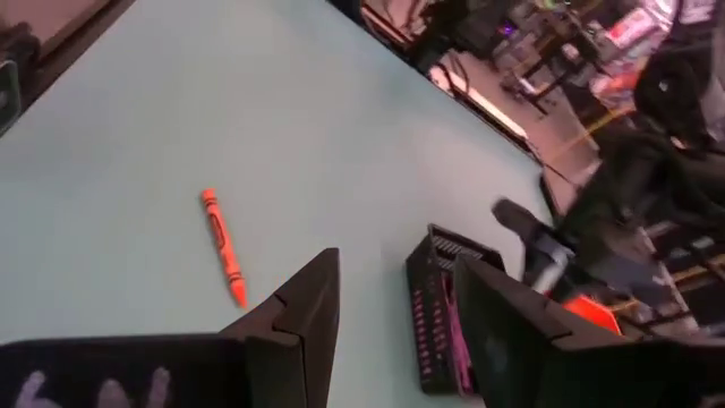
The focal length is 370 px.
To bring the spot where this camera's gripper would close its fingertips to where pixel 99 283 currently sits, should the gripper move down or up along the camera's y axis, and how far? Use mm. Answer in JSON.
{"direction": "down", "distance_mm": 25}

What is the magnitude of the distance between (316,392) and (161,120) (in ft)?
0.906

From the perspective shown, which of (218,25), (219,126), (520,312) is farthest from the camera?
(218,25)

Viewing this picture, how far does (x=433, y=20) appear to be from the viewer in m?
0.598

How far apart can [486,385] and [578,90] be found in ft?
16.164

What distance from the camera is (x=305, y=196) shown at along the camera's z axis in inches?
13.34

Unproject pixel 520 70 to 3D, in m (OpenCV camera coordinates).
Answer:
(1.778, -1.564, 4.253)

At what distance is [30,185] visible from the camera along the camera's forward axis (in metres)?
0.206

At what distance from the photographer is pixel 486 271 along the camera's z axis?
0.089 m

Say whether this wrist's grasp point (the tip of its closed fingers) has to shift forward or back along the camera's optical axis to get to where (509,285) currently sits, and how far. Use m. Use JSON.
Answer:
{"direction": "back", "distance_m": 0.028}

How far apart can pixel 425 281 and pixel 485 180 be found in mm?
334

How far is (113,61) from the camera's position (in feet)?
0.936

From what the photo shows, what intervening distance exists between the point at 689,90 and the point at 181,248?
0.428 meters

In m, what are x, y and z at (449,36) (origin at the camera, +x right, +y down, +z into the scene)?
(0.130, -0.270, 0.587)

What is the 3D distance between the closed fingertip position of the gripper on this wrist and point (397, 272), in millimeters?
257

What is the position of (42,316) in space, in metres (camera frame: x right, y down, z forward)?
(-0.158, 0.054, 0.176)

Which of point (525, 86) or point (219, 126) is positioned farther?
point (525, 86)

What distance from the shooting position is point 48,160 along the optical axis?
21.8 centimetres

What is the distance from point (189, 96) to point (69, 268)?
17.5 cm

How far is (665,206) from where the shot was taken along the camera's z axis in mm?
319

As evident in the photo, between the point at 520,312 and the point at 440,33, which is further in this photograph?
the point at 440,33

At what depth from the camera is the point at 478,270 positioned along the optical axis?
89 millimetres

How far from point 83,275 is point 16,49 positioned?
14.6 cm

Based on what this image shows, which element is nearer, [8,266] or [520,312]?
[520,312]

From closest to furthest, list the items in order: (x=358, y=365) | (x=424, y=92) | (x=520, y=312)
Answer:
(x=520, y=312), (x=358, y=365), (x=424, y=92)

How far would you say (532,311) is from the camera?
69 mm

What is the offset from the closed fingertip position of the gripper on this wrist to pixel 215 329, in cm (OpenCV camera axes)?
(-10.4, 5.8, 11.6)
